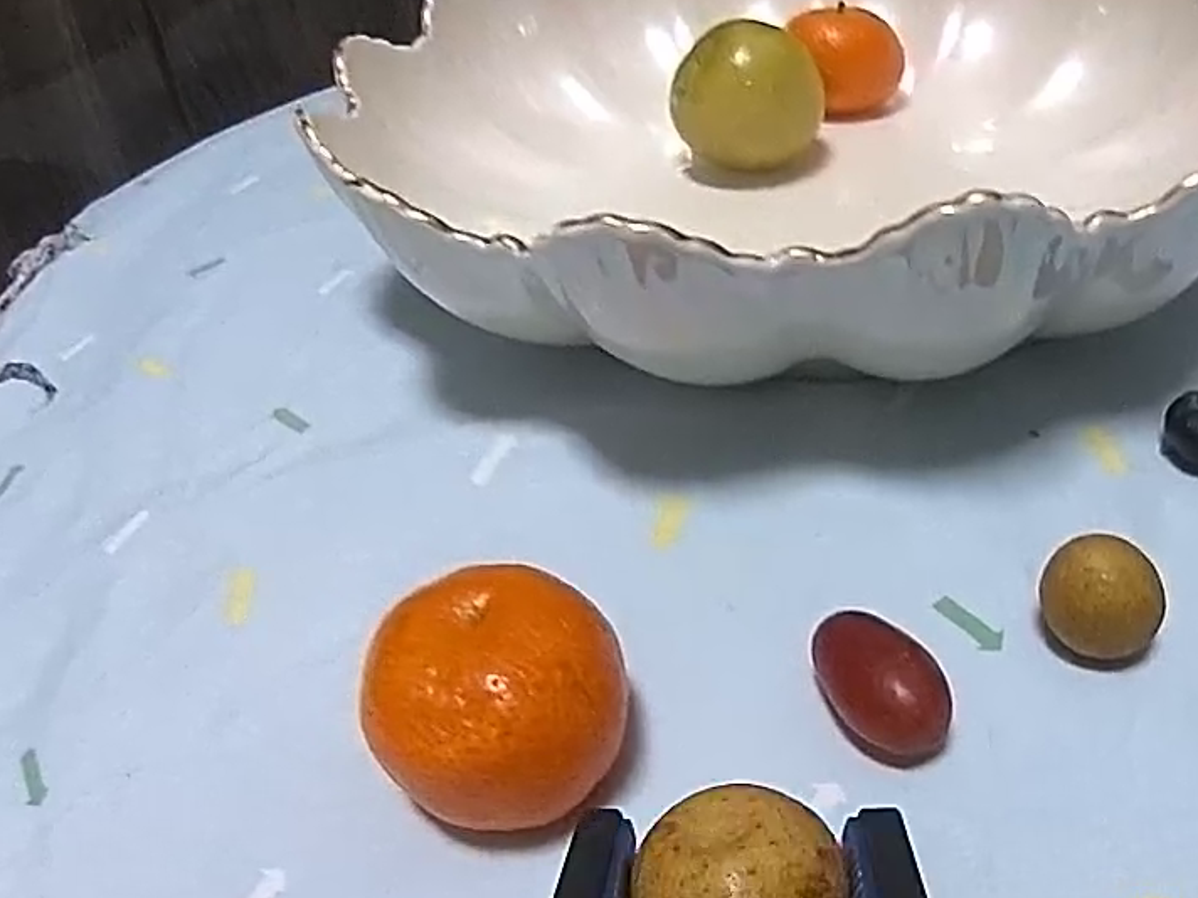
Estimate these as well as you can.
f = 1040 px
> Were the photo reflected across its vertical midline, where would the light blue confetti-patterned cloth located at (79, 833) end up, left or right?
right
> If this photo were flipped upside down, would the mandarin located at (492, 697) appear above the speckled yellow-brown fruit located at (734, 893)?
no
> Would a block dropped immediately to the image-right of the speckled yellow-brown fruit located at (734, 893) crowd the space between the speckled yellow-brown fruit located at (734, 893) and the mandarin located at (492, 697)?
no
